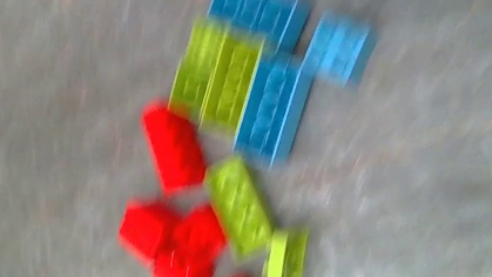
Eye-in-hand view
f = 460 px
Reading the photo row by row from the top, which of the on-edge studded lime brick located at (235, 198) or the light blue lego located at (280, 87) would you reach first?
the light blue lego
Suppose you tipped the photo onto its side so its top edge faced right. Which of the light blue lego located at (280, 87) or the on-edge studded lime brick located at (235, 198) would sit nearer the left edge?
the on-edge studded lime brick
